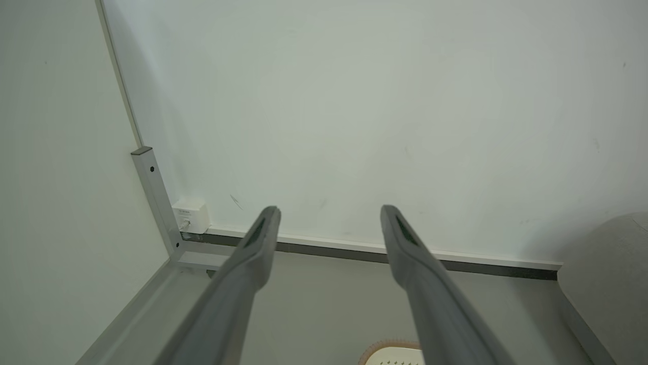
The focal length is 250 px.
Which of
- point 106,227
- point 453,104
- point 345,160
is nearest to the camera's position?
point 106,227

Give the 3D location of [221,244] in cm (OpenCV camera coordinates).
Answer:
(-34.2, 17.1, 81.8)

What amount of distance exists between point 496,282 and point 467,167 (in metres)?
0.397

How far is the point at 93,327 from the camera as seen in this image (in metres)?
0.457

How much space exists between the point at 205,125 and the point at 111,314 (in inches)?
18.79

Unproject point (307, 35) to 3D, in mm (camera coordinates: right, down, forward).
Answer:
(-36, -334, 518)

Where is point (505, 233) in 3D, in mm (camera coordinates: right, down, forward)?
(517, 116, 690)

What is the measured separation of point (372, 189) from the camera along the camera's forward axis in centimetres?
67.4

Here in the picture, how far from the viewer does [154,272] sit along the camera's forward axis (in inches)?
24.19

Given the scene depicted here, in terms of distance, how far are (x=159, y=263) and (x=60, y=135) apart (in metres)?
0.376

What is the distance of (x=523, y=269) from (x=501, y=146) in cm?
42.3

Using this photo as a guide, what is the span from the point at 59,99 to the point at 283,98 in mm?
399

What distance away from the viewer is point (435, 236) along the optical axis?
2.384 ft

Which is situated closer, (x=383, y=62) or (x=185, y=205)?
(x=383, y=62)

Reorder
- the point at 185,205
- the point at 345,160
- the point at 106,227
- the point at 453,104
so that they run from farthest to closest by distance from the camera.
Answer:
the point at 185,205 > the point at 345,160 > the point at 453,104 > the point at 106,227

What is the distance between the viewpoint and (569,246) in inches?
26.94

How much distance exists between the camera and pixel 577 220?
0.641m

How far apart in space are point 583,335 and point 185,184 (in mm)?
1094

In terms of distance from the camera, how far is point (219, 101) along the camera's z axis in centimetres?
60.9

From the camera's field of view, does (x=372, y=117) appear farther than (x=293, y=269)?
No

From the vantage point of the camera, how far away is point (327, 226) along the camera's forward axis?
29.76 inches

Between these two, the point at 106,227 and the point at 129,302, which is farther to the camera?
the point at 129,302

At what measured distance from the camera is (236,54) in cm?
55.2
